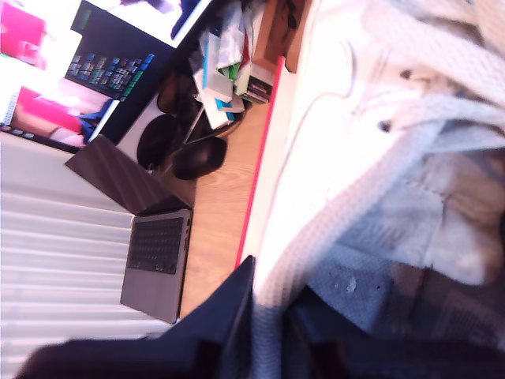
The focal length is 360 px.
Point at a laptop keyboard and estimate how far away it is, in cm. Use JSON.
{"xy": [155, 244], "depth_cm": 82.6}
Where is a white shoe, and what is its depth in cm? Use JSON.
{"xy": [316, 193], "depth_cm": 8.9}
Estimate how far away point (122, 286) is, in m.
0.951
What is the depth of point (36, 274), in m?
0.867
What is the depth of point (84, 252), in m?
0.935
